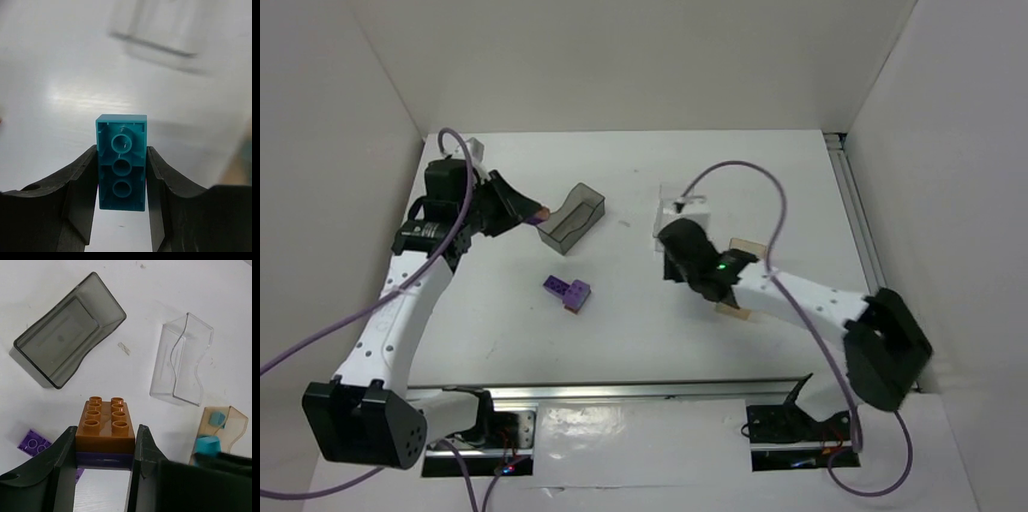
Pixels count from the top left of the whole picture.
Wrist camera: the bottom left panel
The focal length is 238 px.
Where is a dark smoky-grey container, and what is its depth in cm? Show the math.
Position in the image: (70, 332)
Opposite edges: (28, 373), (109, 292)
Apparent size = sqrt((109 - 28)^2 + (373 - 292)^2) = 115 px
True size: about 16.7 cm
Depth = focal length * true size / apparent size = 238 * 16.7 / 115 = 34.6 cm
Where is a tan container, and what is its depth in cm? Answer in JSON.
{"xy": [234, 418], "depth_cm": 55.4}
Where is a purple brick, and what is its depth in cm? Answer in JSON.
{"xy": [105, 460], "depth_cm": 13.2}
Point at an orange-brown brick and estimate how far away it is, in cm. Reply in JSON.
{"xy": [105, 420], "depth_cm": 15.0}
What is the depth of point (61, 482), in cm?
8.7
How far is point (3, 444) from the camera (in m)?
0.333
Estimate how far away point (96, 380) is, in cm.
40.7
